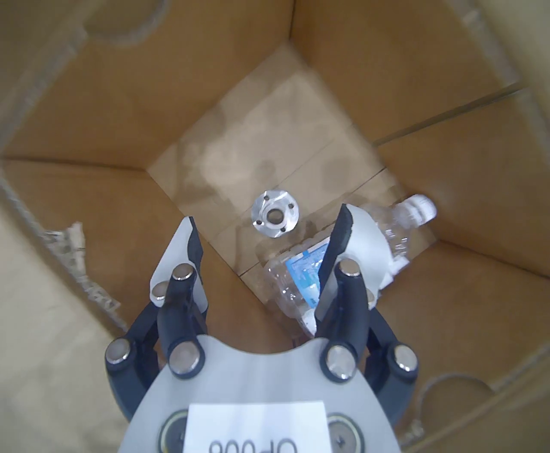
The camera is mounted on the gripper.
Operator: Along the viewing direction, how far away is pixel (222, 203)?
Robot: Roughly 24.4 centimeters.
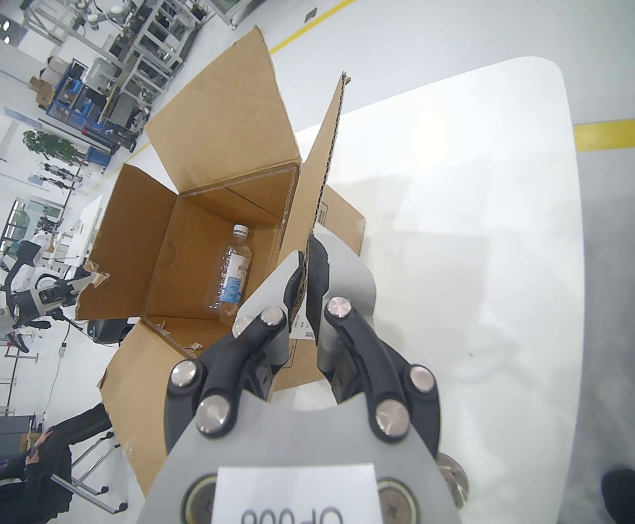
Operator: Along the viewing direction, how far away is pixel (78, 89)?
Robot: Roughly 341.2 centimeters.
